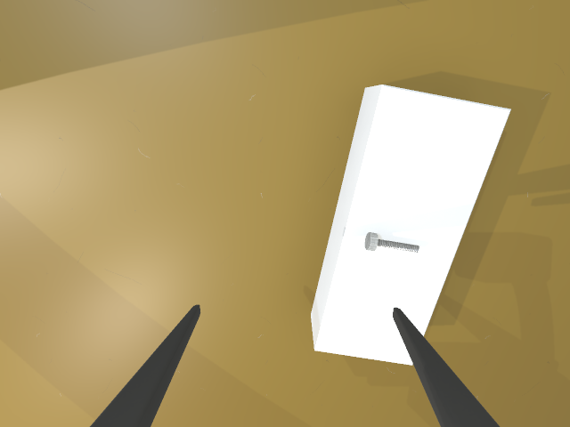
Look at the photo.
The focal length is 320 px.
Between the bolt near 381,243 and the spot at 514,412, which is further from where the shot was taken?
the spot at 514,412
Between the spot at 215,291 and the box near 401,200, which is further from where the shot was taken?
the spot at 215,291
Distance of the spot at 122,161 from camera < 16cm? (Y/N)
N
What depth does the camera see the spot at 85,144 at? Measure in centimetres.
19.9cm
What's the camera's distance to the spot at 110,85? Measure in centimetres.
18.8cm
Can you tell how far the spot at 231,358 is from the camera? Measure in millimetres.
252mm
